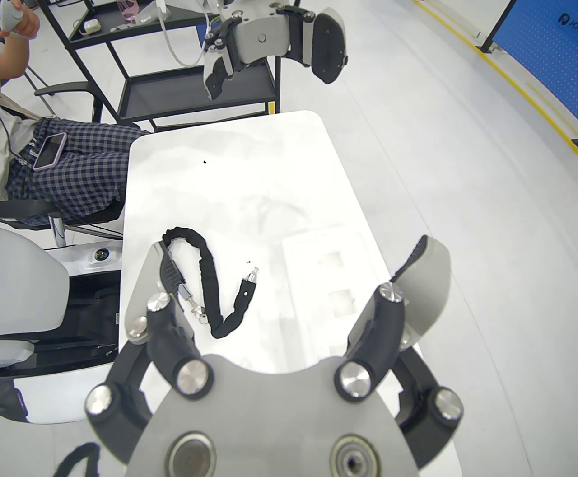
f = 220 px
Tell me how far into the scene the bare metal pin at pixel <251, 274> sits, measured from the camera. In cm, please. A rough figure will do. 48 cm
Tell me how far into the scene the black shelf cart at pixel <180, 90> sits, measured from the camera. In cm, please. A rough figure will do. 107 cm
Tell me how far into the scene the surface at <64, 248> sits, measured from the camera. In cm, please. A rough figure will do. 76 cm
